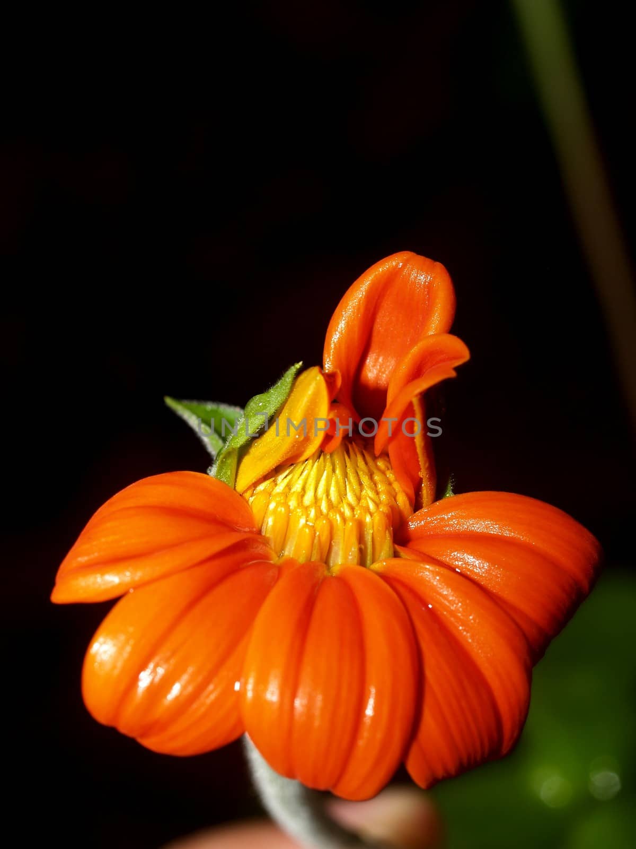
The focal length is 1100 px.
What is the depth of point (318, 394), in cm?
12.3
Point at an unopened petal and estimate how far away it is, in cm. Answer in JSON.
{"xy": [385, 326], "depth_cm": 13.6}
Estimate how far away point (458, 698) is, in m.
0.116
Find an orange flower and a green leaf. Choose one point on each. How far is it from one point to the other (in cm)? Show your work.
Orange flower: pixel (333, 575), depth ≈ 12.5 cm
Green leaf: pixel (253, 424), depth ≈ 12.6 cm
Difference in the image plane ≈ 1.9 cm
Depth difference = 12.6 - 12.5 = 0.1 cm
Straight-line distance = sqrt(difference in the image plane^2 + depth difference^2) = sqrt(1.9^2 + 0.1^2) = 1.9 cm
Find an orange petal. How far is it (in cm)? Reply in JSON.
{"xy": [330, 680], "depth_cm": 11.2}
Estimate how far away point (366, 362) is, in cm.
13.8
